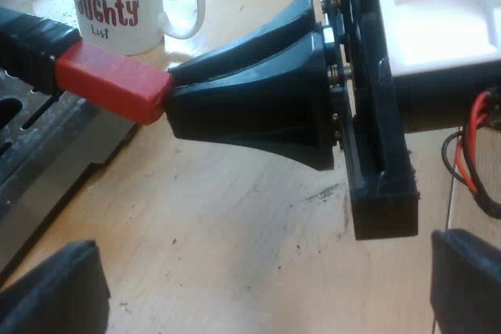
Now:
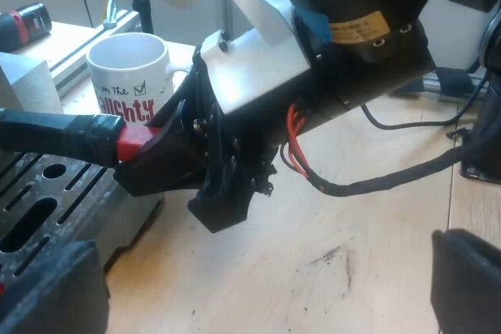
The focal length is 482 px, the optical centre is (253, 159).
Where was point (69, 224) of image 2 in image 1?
[35, 130]
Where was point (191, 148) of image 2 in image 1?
moved
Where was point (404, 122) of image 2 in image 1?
hidden
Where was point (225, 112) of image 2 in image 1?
moved
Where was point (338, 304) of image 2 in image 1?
[333, 245]
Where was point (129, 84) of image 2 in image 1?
out of view
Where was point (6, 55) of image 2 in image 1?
out of view
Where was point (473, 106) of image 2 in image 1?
hidden
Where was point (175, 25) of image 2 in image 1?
out of view
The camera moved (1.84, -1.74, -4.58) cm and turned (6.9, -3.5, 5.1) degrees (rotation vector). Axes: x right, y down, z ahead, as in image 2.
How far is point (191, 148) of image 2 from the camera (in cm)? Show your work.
Match in image 1: it moved, so can't triangulate
Depth by eye ~ 26.4 cm
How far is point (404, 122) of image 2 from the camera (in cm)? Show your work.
Match in image 1: hidden, so can't triangulate
Depth by eye ~ 55.2 cm
